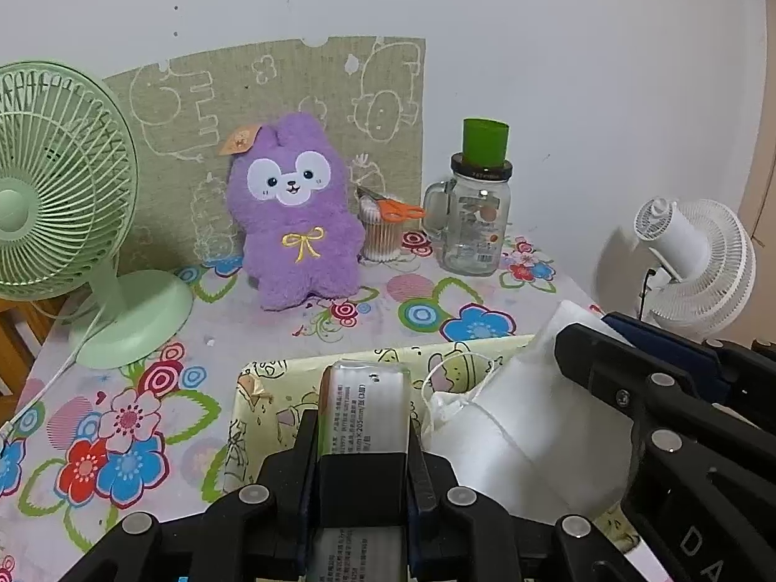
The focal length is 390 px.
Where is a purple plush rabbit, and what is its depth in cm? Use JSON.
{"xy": [286, 191], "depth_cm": 37.7}
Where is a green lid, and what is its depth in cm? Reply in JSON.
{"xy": [484, 137], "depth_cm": 35.5}
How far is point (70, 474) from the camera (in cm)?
25.3
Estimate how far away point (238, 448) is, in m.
0.180
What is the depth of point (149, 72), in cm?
33.2
